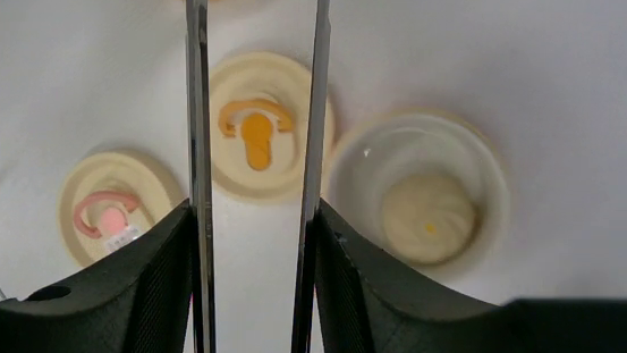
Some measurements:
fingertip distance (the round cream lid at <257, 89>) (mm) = 193
